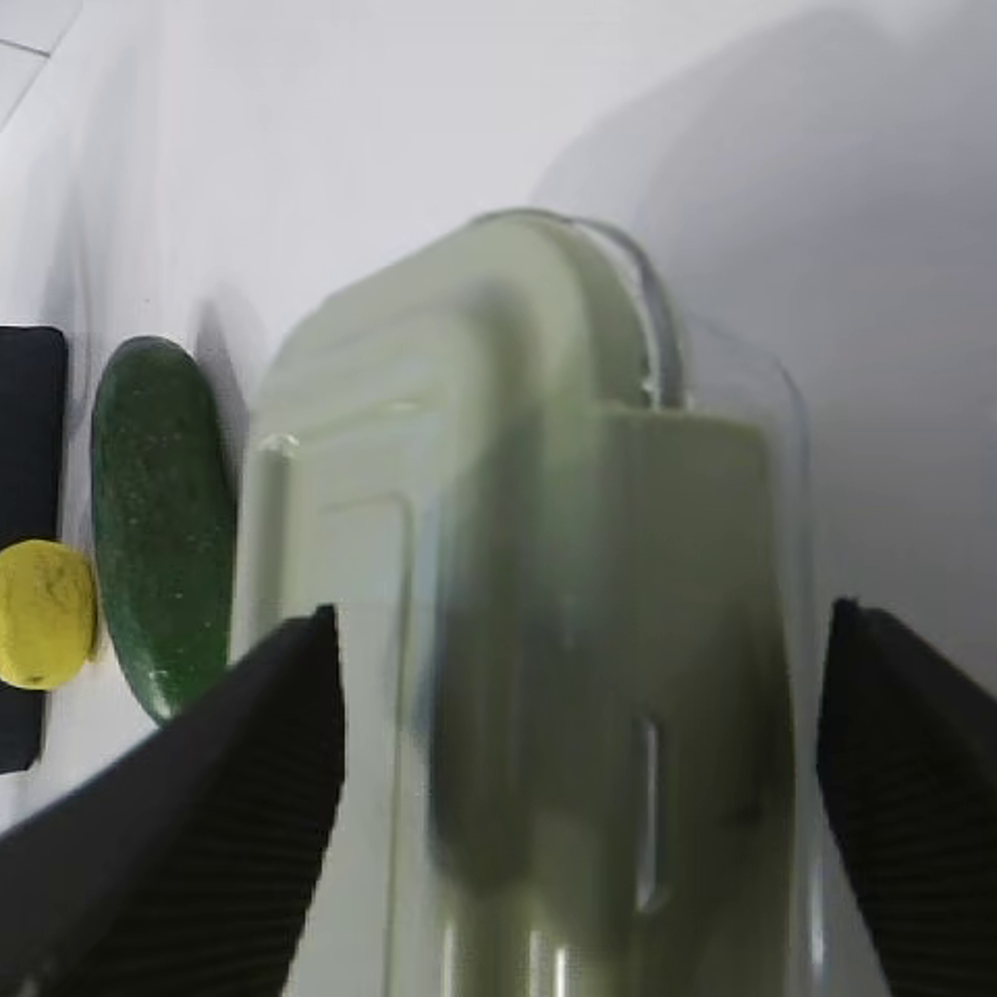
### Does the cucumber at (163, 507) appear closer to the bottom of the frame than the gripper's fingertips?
No

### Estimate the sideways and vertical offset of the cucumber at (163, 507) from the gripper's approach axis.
Left by 4.8 in, down by 2.7 in

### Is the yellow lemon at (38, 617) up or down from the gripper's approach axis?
Down

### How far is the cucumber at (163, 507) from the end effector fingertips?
~9.1 in

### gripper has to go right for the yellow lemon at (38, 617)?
No

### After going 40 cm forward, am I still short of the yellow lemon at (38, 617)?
No

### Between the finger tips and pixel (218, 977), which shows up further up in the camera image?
The finger tips

